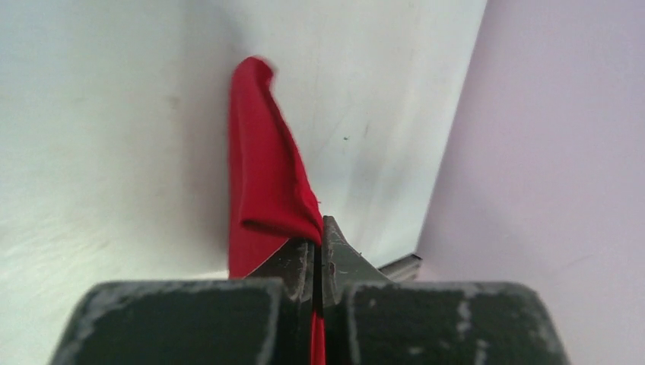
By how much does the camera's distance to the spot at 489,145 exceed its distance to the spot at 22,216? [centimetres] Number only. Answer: 49.5
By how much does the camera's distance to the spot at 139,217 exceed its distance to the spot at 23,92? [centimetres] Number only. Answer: 7.5
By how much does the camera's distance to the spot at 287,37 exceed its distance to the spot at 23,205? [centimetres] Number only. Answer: 11.2
